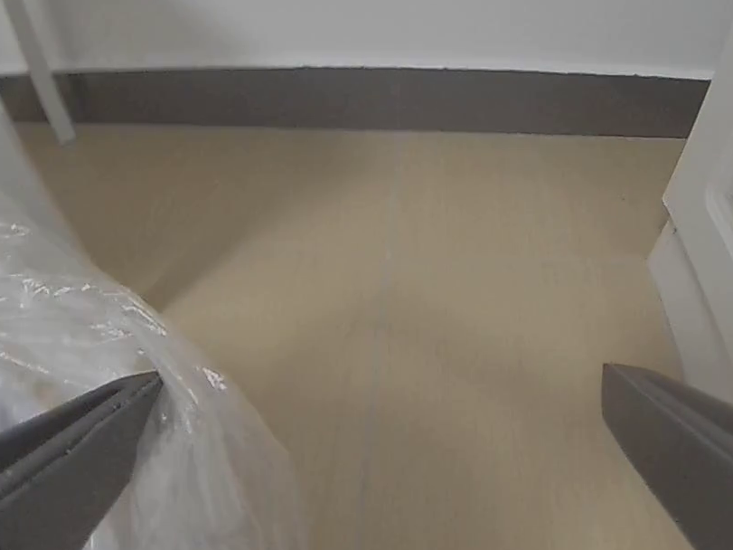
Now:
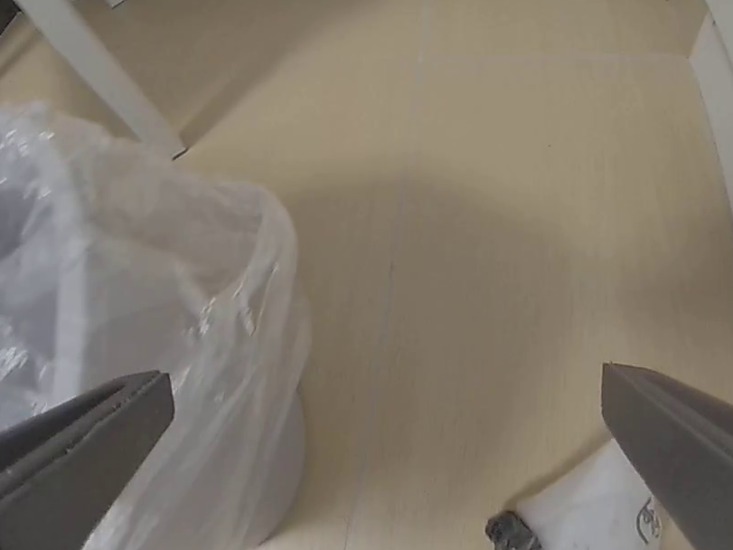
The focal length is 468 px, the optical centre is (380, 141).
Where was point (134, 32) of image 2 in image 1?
[82, 177]
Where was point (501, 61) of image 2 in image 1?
[469, 262]
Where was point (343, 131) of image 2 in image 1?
[308, 329]
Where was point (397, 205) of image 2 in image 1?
[367, 416]
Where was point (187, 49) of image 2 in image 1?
[139, 209]
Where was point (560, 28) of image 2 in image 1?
[526, 229]
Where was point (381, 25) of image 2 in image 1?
[348, 214]
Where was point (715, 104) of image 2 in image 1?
[677, 309]
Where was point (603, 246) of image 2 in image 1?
[578, 457]
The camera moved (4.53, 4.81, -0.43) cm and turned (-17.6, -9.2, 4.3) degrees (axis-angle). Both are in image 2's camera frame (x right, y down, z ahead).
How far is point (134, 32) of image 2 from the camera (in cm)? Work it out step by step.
Match in image 1: (82, 177)
Lens distortion: too large to triangulate
Depth ≈ 60.3 cm
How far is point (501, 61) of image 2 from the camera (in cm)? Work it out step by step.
Match in image 1: (469, 262)
Lens distortion: small
With the camera's turn undone = (469, 262) rotated by (17.6, 9.2, -4.3) degrees = (550, 108)
Shift in x = 550 − 501 = 49 px
Pixels from centre = 550 − 380 = 170 px
Depth = (focal length × move right − pixels from centre × move ahead) / shift = (468 × 4.53 − 170 × (-0.43)) / 49 = (2120.04 − (-73.1)) / 49 = 2193.14 / 49 = 44.8 cm
